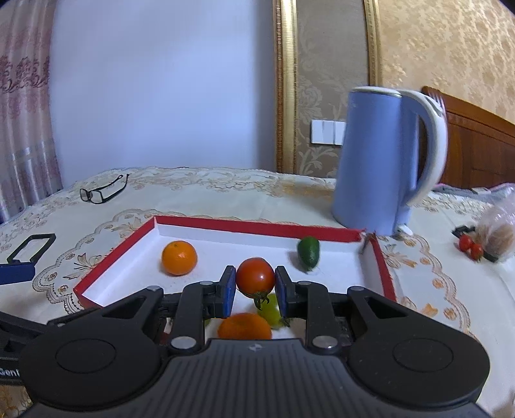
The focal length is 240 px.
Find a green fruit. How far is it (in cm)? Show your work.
Position in the image: (308, 247)
Edge pixels: (297, 253), (319, 253)
Span in pixels = 319 - 297 = 22 px
Real span ≈ 2.6 cm
Distance from the camera = focal length · real span / span in pixels = 240 · 2.6 / 22 = 28.4 cm
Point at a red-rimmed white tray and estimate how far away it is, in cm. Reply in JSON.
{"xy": [351, 260], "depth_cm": 29.5}
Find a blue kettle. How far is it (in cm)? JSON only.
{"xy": [378, 189], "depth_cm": 33.3}
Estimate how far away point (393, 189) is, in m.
0.32
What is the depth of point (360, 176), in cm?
34.6
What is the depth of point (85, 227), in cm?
39.6
